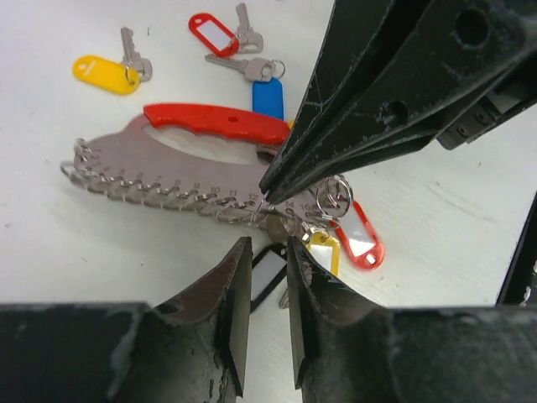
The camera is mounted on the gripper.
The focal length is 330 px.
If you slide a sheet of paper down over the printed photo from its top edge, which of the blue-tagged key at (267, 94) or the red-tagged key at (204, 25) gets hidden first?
the red-tagged key
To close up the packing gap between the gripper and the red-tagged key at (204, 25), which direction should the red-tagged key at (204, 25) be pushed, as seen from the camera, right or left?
right
